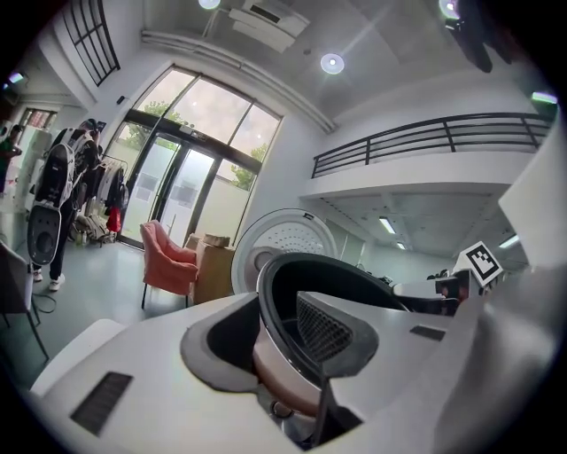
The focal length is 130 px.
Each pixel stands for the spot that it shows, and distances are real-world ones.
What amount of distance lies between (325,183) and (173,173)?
322.9cm

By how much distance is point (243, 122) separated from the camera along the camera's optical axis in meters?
2.783

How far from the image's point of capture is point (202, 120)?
2.306 metres

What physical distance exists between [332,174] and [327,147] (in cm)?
142.9

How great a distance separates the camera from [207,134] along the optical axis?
2425 millimetres

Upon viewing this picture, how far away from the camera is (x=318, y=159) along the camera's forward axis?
351.1cm

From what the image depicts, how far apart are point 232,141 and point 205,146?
24.98 inches

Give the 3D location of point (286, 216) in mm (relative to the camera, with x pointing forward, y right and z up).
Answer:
(291, 16, 21)

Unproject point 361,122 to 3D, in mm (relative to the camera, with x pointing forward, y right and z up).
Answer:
(2514, 2058, 2584)

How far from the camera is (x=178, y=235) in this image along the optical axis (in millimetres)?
2377

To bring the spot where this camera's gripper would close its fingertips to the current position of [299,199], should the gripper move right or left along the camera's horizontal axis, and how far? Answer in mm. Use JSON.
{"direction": "right", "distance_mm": 543}

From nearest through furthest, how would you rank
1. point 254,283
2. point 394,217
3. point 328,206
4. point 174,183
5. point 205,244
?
1. point 254,283
2. point 205,244
3. point 174,183
4. point 394,217
5. point 328,206

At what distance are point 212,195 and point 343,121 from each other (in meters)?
4.092

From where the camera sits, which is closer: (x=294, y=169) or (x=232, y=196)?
(x=232, y=196)

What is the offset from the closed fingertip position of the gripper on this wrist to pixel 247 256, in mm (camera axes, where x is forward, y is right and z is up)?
(145, -70, -6)

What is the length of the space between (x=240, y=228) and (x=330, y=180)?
2.230 m

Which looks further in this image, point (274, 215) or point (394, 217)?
point (394, 217)

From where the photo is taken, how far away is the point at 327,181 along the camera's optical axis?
274.9 centimetres

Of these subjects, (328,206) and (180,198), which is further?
(328,206)

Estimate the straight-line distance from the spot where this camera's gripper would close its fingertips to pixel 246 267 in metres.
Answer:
0.163

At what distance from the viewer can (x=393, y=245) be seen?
456.5 centimetres

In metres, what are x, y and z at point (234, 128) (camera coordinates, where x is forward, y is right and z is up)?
(2.698, -1.076, 2.365)

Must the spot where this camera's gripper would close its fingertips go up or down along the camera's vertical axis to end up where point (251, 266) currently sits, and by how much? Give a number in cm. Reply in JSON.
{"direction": "down", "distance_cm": 2.7}

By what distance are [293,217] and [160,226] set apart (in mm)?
1841

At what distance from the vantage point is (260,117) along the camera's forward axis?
2.992 m

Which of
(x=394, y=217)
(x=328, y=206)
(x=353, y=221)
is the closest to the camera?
(x=394, y=217)

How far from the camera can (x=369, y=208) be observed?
312.3 centimetres
